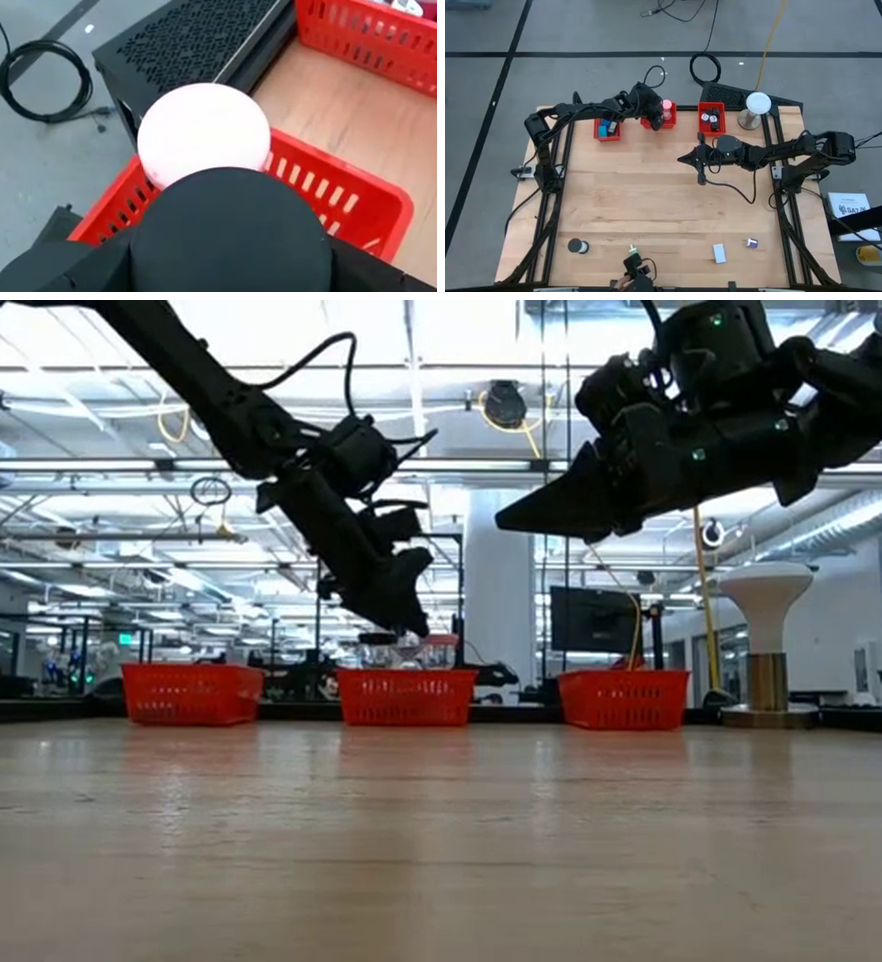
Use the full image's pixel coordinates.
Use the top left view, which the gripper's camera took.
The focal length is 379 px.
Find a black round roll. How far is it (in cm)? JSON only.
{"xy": [231, 268], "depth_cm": 8.2}
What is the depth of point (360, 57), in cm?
24.3
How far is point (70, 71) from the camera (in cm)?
143.1
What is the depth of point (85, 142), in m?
1.296
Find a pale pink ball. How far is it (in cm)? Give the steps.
Location: (204, 135)
Endpoints: (136, 144), (266, 119)
Size in the image = sqrt((266 - 136)**2 + (144 - 119)**2) = 132 px
True size ~ 4.4 cm
Depth = focal length * true size / size in the image = 379 * 4.4 / 132 = 12.6 cm
